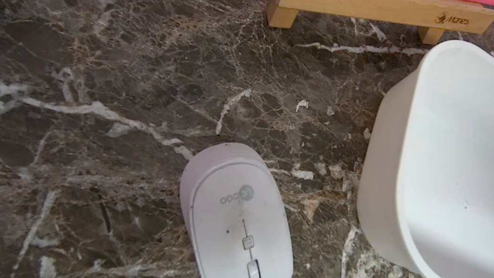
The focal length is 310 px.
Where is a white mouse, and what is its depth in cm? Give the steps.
Position in the image: (234, 211)
Edges: (191, 242), (285, 214)
Apparent span = sqrt((285 - 191)**2 + (242 - 214)**2) = 98 px
True span ~ 5.6 cm
Depth = focal length * true span / apparent span = 310 * 5.6 / 98 = 17.7 cm
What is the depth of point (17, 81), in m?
0.18
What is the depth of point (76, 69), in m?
0.19
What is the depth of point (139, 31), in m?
0.21
